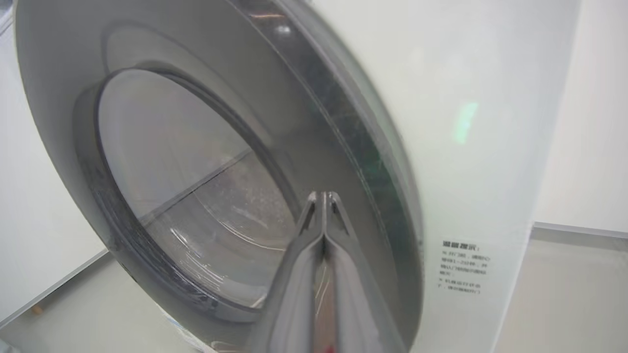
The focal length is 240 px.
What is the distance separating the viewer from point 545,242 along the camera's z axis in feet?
2.03

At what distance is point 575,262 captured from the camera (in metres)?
0.60

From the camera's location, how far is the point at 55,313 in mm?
700

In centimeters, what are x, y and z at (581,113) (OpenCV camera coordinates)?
(55.2, -13.1, 46.4)

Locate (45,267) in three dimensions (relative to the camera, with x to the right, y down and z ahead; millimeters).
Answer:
(-832, 284, 705)

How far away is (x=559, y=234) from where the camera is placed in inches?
23.25

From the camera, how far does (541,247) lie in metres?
0.63

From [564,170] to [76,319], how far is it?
4.443 feet

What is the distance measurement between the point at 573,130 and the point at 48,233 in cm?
141.7

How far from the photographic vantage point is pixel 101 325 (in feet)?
2.14

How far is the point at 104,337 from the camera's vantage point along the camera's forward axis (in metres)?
0.62

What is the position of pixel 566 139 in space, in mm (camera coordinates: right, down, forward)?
(552, -81, 498)

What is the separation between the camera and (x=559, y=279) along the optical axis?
0.61 m

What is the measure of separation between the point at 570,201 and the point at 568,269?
0.23 metres

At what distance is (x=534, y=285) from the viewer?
24.30 inches
